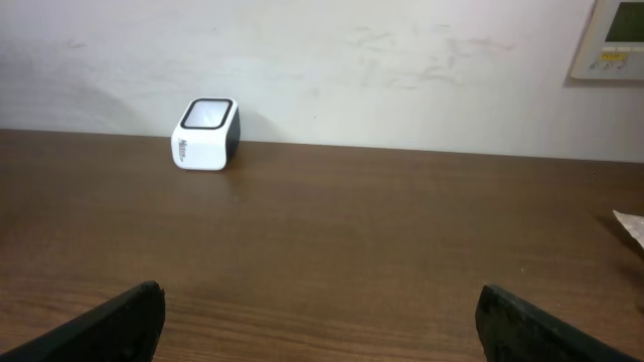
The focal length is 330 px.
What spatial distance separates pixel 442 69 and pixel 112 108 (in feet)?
2.11

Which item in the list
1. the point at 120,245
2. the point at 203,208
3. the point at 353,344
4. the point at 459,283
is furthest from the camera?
the point at 203,208

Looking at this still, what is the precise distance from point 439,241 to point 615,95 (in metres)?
0.43

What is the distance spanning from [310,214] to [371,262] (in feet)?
0.37

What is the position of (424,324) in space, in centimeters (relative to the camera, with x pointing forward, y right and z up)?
(28.5, 9.2, -12.7)

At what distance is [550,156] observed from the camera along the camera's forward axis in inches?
23.38

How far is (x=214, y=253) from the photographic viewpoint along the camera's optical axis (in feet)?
1.19

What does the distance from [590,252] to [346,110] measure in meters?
0.41

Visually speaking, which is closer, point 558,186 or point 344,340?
point 344,340

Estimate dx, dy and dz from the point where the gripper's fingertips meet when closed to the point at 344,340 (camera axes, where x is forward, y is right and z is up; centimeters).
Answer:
(17.6, 2.2, -9.9)

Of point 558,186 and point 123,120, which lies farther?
point 123,120

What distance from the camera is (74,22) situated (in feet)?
1.95

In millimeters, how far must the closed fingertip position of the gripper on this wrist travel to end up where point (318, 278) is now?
246

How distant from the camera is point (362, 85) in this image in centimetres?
58.2

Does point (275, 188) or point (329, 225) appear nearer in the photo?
point (329, 225)

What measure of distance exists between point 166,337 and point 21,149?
0.58m

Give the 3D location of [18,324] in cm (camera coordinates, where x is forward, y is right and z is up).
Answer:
(28.4, -26.3, -12.7)

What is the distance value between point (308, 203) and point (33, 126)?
2.212 ft

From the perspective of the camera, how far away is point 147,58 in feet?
2.00

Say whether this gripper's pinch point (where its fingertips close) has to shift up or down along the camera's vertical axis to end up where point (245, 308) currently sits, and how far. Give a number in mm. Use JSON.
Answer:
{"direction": "down", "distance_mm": 83}

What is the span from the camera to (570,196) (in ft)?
1.55

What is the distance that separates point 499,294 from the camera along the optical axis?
84 millimetres

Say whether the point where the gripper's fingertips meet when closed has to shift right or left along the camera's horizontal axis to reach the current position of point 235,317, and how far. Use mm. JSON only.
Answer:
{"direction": "left", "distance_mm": 74}

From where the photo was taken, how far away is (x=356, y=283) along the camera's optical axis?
327 millimetres

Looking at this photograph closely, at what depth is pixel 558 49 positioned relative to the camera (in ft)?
1.69

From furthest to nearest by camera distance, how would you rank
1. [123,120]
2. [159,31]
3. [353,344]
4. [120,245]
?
1. [123,120]
2. [159,31]
3. [120,245]
4. [353,344]

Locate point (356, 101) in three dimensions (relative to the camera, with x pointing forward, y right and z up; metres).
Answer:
(0.596, 0.069, 0.144)
